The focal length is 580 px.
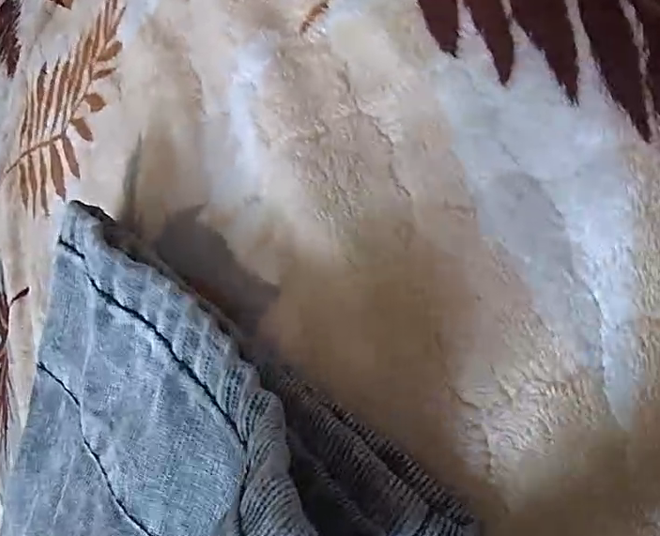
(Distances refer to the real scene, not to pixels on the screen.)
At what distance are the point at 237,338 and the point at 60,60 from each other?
0.864 feet

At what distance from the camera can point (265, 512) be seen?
0.292 feet

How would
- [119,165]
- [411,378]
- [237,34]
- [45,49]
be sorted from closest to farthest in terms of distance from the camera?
[411,378]
[237,34]
[119,165]
[45,49]

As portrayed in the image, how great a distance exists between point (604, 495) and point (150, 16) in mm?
226

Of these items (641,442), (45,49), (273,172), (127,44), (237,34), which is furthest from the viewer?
(45,49)

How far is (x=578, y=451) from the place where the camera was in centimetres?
8.4

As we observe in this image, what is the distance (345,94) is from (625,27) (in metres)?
0.061

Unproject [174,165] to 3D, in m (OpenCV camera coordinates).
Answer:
(-0.046, -0.033, 0.171)

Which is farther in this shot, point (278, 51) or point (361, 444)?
point (278, 51)

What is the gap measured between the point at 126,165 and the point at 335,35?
104mm

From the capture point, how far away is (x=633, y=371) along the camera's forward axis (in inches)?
3.18

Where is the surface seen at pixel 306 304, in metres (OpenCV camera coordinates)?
(-0.005, 0.008, 0.123)

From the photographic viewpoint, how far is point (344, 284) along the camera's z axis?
118 mm

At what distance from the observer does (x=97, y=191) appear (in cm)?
21.9

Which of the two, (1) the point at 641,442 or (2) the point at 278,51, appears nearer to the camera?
(1) the point at 641,442

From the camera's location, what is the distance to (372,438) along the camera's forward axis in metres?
0.107

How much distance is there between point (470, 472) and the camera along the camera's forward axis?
94mm

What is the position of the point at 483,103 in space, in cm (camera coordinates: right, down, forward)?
(2.9, -3.2, 10.4)

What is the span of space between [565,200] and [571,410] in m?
0.034

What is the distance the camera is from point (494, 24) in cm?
10.4

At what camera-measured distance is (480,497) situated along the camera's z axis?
0.093 meters

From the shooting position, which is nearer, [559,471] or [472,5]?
[559,471]

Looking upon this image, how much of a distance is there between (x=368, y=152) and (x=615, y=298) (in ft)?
0.186
